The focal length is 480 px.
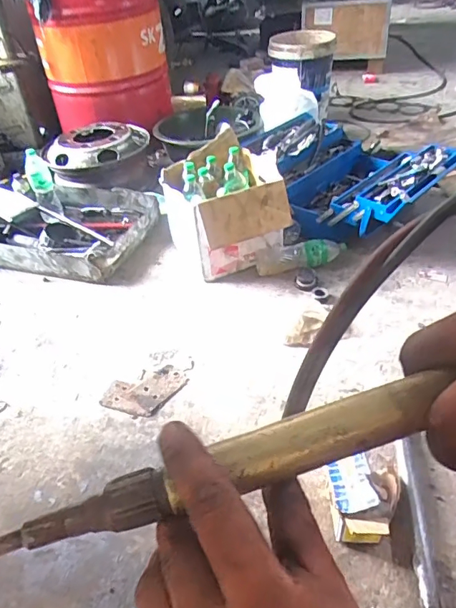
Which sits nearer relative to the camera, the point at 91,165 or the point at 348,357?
the point at 348,357

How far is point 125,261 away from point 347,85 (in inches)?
59.02

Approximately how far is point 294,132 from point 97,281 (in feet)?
2.478

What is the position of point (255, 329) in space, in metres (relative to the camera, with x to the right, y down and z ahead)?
(0.069, 0.063, 1.221)

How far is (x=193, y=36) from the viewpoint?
8.104ft

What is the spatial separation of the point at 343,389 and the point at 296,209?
1.893 feet

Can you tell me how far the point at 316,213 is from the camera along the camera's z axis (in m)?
1.387

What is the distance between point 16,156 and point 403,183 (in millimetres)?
1536

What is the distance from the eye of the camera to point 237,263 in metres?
1.363

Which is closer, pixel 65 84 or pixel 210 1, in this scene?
pixel 65 84

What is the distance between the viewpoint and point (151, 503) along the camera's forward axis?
227 millimetres

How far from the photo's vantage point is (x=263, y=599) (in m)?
0.177

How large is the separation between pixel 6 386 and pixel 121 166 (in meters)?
0.830

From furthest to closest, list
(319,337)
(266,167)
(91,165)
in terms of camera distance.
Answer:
(91,165) > (266,167) > (319,337)

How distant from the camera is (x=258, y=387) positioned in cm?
108.9

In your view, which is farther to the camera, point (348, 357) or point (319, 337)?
point (348, 357)

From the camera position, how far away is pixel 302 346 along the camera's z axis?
1.165 metres

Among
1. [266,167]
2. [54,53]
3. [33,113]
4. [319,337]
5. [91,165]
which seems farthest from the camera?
[33,113]

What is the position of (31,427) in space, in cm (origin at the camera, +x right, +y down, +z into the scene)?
(-43.1, 27.0, 105.3)

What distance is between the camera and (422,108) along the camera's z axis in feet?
7.110

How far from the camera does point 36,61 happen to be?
1835 millimetres

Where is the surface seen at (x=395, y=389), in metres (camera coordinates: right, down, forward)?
(0.083, 0.043, 0.242)

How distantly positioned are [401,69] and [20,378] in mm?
2243
